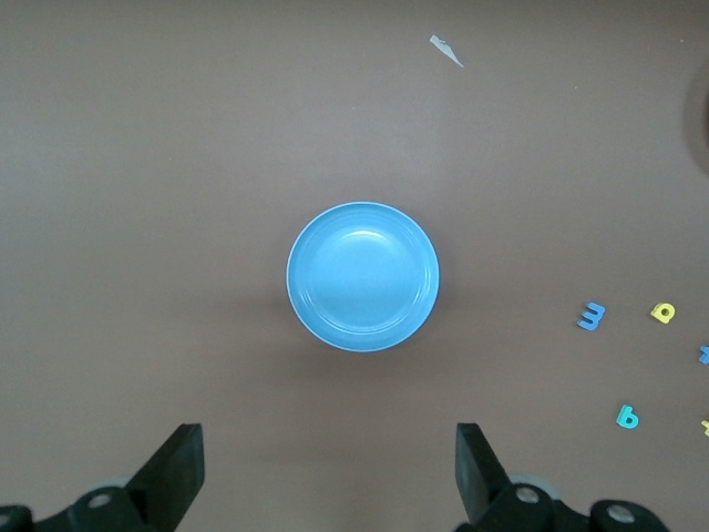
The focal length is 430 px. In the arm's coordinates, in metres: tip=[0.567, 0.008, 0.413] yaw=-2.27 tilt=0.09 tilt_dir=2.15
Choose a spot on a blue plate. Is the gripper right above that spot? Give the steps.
Blue plate: at (362, 263)
Spot straight below the gripper: (358, 263)
Offset right in the picture ~ 0.006 m
Offset up in the picture ~ 0.000 m
Picture right, in the arm's axes = (cos(yaw), sin(yaw)) = (cos(-2.27), sin(-2.27)) = (-0.644, -0.765)
Picture up, in the arm's axes = (-sin(yaw), cos(yaw)) = (0.765, -0.644)
Move = offset right * picture right + offset up * picture up = 0.006 * (-0.644, -0.765) + 0.000 * (0.765, -0.644) = (-0.004, -0.005) m
Goal = tip + move = (0.567, 0.008) + (-0.004, -0.005) = (0.563, 0.003) m
Distance to move = sqrt((-0.004)**2 + (-0.005)**2) = 0.006 m
Lined up (within 0.02 m)? 0.006 < 0.02, so yes
